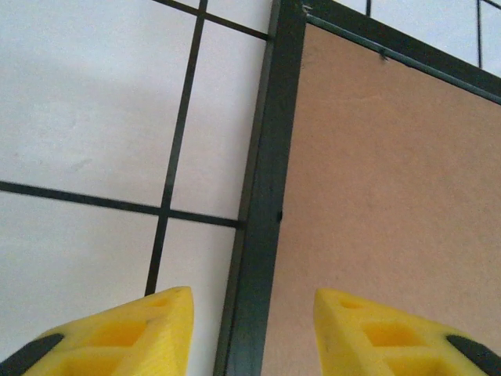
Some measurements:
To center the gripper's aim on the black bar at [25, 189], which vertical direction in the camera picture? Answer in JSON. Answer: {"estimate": "up"}
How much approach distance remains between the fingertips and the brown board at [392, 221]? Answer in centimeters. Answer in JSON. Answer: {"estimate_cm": 7.8}
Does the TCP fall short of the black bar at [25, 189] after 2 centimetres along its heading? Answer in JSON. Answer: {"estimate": true}
